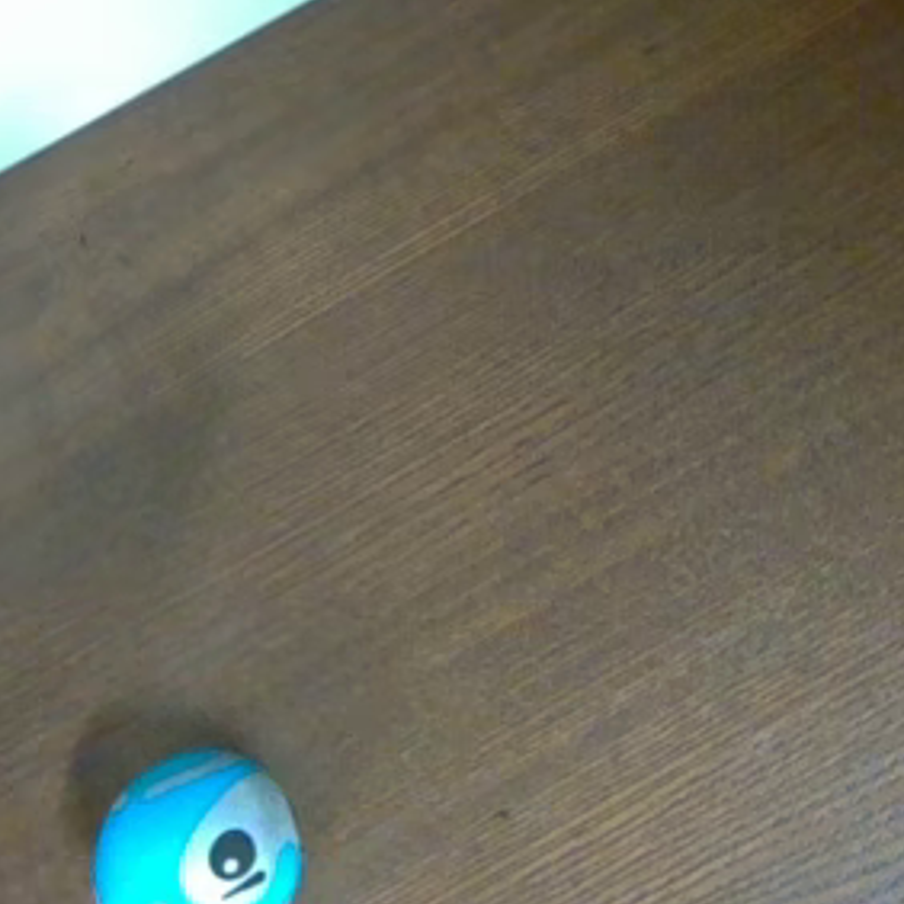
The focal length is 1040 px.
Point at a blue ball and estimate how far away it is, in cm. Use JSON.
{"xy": [203, 857], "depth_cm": 28.1}
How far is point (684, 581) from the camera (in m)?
0.343
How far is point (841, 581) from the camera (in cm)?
33.4
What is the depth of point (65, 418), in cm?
41.0
